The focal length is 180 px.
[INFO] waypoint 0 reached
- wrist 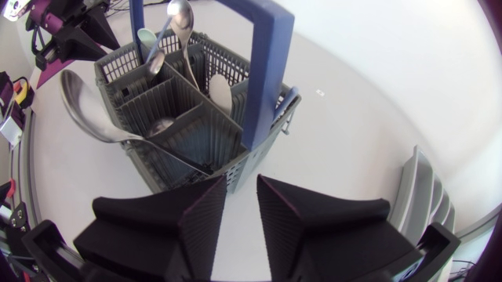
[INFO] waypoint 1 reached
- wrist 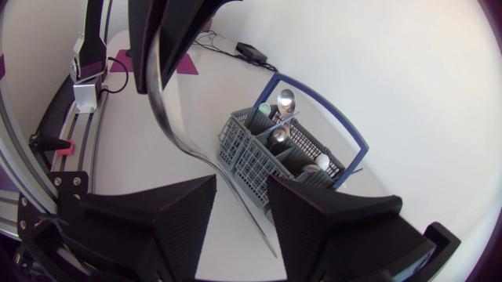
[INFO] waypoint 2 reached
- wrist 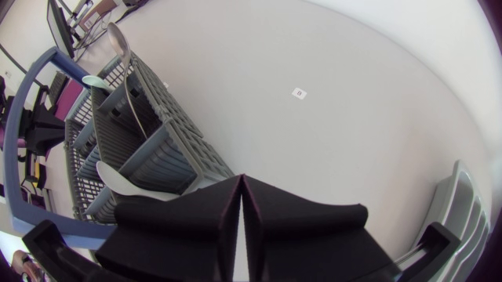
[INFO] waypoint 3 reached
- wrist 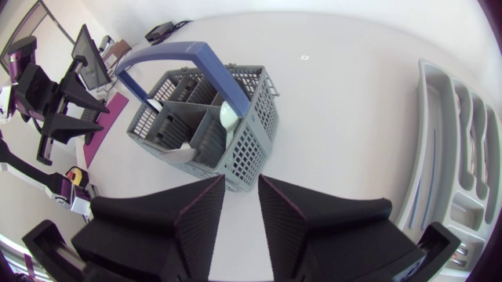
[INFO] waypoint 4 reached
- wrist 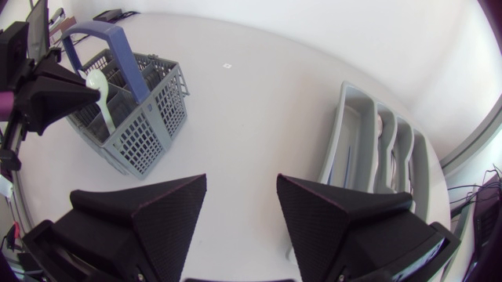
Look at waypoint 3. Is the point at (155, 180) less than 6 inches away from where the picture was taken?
No
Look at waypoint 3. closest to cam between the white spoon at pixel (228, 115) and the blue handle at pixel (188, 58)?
The blue handle
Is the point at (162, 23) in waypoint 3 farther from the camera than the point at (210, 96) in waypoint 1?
Yes
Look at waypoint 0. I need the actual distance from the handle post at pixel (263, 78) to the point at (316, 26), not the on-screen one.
Approx. 24.7 inches
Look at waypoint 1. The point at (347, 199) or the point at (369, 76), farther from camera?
The point at (369, 76)
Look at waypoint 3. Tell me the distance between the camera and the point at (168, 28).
Approx. 34.2 inches
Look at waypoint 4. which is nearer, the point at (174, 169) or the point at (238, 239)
The point at (238, 239)
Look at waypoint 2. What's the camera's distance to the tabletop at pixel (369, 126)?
Approx. 8.0 inches
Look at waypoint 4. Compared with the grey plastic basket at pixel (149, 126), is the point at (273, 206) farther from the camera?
Yes
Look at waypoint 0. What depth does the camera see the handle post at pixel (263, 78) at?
Approx. 3.1 inches
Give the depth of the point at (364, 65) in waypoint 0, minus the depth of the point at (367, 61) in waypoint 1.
-5.1 inches
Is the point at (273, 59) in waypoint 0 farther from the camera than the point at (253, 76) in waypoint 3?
No
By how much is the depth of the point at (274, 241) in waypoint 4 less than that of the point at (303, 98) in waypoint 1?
27.3 inches
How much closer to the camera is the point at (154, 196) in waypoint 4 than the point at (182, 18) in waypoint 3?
32.0 inches
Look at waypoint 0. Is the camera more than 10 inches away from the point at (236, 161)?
No
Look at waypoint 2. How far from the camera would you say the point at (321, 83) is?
Approx. 9.5 inches
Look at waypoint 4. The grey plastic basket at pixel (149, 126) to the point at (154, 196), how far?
Approx. 6.8 inches
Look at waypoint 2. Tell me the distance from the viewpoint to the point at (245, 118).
Approx. 9.5 inches
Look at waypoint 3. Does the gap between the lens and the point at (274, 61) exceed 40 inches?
No
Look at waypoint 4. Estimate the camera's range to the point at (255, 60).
Approx. 17.3 inches
